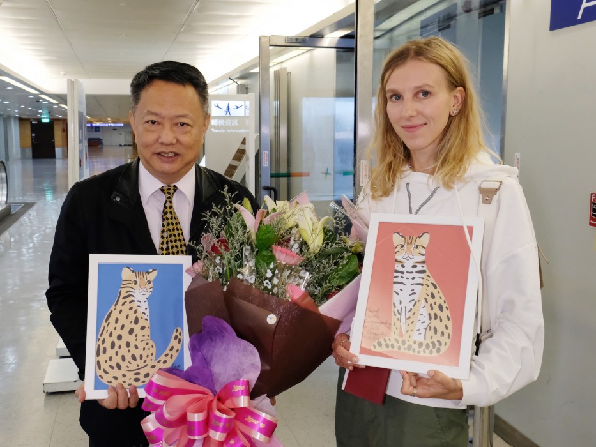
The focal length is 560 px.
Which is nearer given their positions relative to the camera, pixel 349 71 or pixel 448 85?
pixel 448 85

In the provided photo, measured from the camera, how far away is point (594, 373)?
2.83 meters

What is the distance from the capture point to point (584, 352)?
2878mm

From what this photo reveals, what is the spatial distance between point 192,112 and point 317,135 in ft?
15.5

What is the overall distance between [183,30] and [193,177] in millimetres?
8327

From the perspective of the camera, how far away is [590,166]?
278 cm

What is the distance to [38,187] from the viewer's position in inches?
747

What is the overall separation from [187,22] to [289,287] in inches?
328

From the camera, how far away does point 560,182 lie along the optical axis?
117 inches

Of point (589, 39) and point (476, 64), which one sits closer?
point (589, 39)

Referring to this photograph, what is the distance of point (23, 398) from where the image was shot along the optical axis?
13.2 feet

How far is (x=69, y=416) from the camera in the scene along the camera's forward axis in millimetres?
3805

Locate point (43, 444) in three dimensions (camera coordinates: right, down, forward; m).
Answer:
(-1.56, 1.36, 3.41)

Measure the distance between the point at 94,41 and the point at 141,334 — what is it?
10583mm

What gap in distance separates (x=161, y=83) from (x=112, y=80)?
1835 cm

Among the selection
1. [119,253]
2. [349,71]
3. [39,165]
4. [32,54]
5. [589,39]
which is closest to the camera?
[119,253]

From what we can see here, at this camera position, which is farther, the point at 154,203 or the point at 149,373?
the point at 154,203

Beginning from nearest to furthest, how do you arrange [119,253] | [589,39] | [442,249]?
[442,249]
[119,253]
[589,39]

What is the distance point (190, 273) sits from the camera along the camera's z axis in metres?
1.33

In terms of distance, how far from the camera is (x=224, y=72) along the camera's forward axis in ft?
41.3

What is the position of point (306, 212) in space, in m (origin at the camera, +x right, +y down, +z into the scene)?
(0.02, -0.02, 1.31)

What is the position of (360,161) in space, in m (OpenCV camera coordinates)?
(0.36, -0.36, 3.25)

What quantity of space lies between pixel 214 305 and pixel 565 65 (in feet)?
8.25
